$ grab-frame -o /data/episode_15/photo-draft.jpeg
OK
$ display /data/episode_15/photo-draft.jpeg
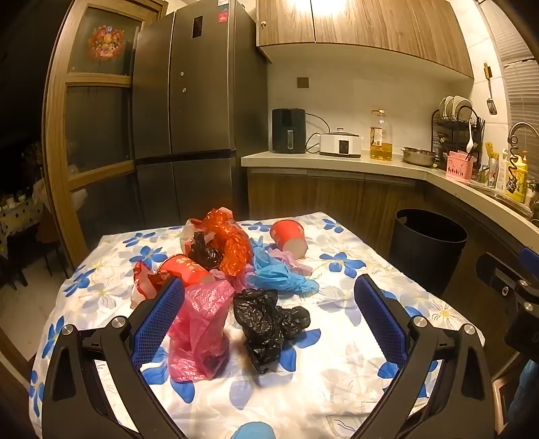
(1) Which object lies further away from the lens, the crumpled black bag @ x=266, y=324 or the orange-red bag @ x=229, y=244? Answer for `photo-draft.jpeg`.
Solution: The orange-red bag, it's more distant.
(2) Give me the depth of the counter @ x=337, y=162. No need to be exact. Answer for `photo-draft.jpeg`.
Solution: Around 94 cm.
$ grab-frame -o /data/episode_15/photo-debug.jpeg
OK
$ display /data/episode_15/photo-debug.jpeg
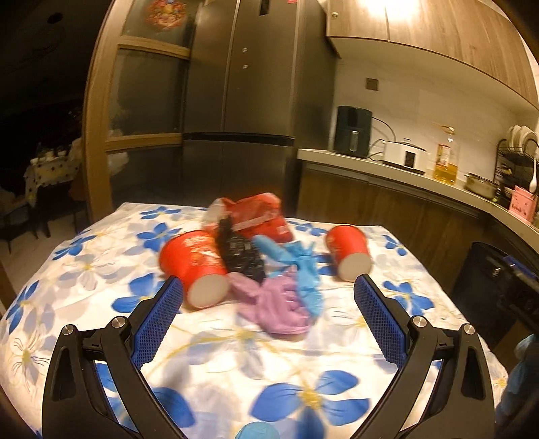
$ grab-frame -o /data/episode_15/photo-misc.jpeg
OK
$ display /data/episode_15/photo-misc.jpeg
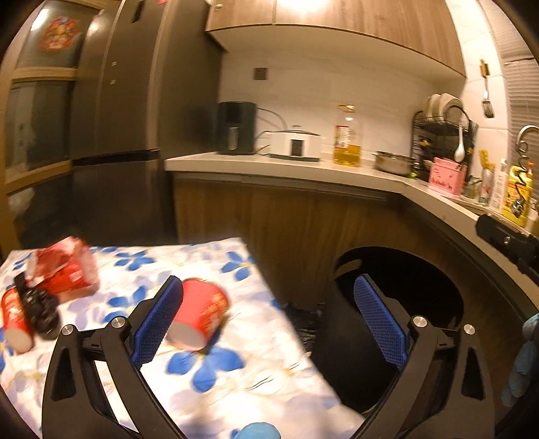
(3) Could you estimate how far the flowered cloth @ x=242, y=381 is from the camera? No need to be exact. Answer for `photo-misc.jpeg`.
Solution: That's 18 cm.
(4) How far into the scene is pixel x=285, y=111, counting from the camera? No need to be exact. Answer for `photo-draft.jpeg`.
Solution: It's 120 cm away.
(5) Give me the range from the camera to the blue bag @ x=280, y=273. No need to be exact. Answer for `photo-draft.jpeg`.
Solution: The depth is 33 cm.
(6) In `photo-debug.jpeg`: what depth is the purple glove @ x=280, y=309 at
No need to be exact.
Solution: The purple glove @ x=280, y=309 sits about 20 cm away.
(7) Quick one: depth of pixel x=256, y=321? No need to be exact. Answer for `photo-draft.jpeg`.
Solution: 21 cm, roughly.
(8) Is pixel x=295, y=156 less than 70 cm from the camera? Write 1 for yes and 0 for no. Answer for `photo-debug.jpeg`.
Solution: 0
